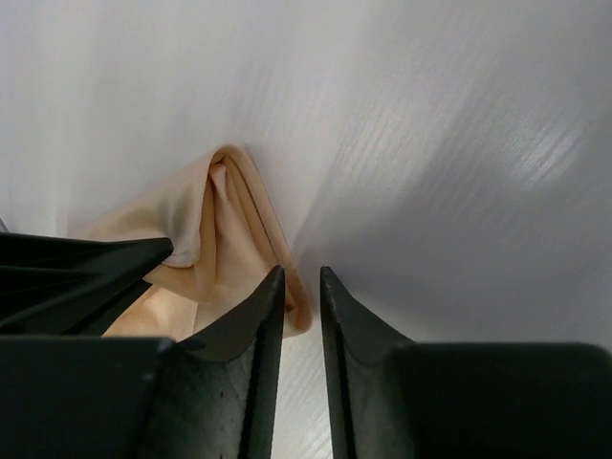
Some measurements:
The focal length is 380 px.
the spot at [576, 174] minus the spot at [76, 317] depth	-4.1 centimetres
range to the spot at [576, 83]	9.5 centimetres
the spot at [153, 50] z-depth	19.8 centimetres
